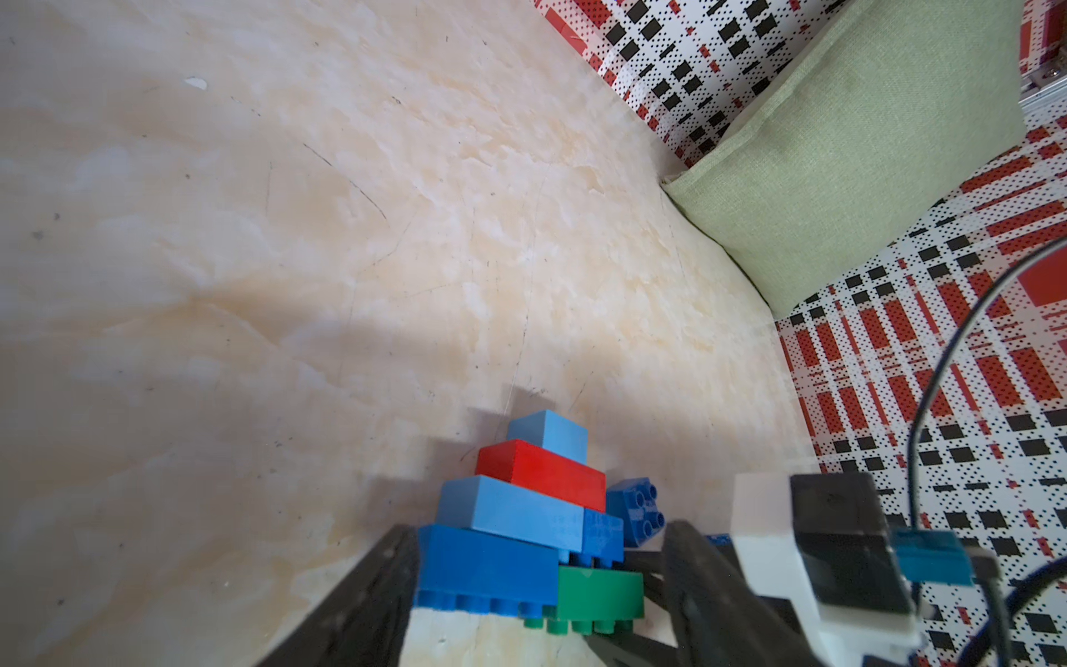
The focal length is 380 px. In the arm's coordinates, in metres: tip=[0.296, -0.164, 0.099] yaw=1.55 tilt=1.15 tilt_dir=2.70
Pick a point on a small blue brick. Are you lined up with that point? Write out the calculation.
Small blue brick: pixel (631, 496)
Where the gripper would land if lowered straight down: (429, 546)
Error right in the picture ~ 0.141 m
Error up in the picture ~ 0.028 m
Picture right, in the arm's axes = (cos(yaw), sin(yaw)) = (cos(1.55), sin(1.55)) = (0.021, 1.000)
Picture up, in the arm's axes = (-sin(yaw), cos(yaw)) = (-1.000, 0.021)
Move = error right * picture right + error up * picture up = 0.141 * (0.021, 1.000) + 0.028 * (-1.000, 0.021) = (-0.025, 0.142) m
Target = tip + move = (0.296, -0.164) + (-0.025, 0.142) = (0.271, -0.022) m
Distance to move = sqrt((-0.025)**2 + 0.142**2) = 0.144 m
Lined up (within 0.02 m)? 0.144 >= 0.02, so no
